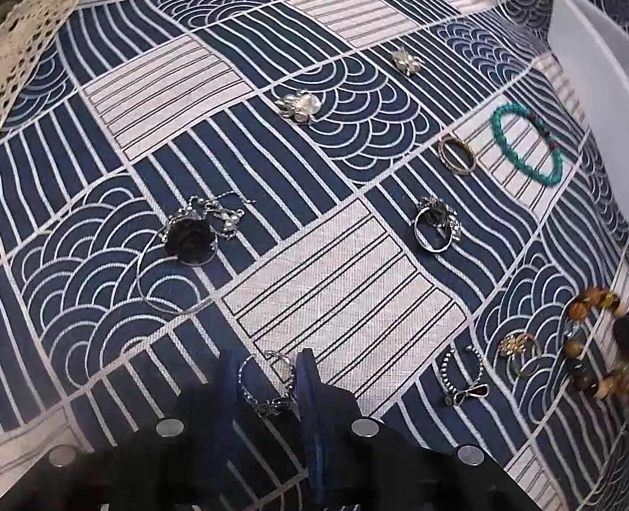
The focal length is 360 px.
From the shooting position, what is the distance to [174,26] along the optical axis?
7.23 inches

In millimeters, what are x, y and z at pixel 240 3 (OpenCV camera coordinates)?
(-44, -179, 202)

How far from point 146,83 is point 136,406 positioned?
160 mm

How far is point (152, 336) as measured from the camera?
12.0 cm

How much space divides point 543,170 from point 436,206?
98 millimetres

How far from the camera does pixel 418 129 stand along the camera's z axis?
177mm

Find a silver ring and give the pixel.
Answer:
[268,387]

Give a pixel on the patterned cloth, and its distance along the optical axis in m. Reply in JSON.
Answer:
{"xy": [319, 293], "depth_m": 0.137}

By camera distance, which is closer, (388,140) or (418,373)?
(418,373)

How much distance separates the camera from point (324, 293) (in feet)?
0.450

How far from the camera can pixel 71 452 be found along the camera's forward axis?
5.6cm

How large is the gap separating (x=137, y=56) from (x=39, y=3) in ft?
0.269

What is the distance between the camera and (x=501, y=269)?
155 millimetres

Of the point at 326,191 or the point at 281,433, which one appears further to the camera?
the point at 326,191

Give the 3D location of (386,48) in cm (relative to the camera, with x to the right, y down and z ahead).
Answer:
(5.1, -13.3, 20.1)

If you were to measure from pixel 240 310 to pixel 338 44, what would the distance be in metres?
0.170

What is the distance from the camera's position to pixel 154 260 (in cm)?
13.0

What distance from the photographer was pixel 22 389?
0.329ft

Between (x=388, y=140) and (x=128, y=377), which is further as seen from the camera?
(x=388, y=140)
